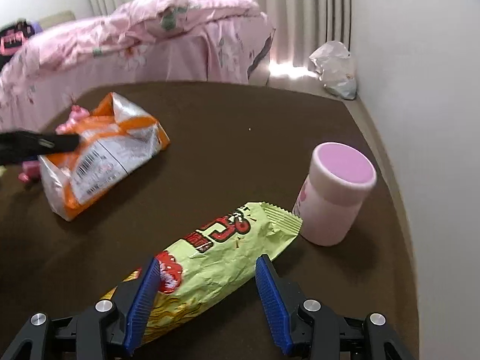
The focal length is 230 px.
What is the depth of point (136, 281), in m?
0.09
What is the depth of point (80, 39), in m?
0.53
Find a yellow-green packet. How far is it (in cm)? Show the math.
Position in the image: (206, 265)
Edges: (190, 232), (230, 293)
Apparent span = sqrt((230 - 190)**2 + (293 - 232)**2) = 73 px
Real span ~ 4.3 cm
Depth = focal length * real span / apparent span = 230 * 4.3 / 73 = 13.5 cm
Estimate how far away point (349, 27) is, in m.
1.27
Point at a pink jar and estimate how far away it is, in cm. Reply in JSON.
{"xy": [342, 175], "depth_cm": 12.7}
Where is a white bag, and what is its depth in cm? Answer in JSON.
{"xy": [334, 61], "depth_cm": 123.8}
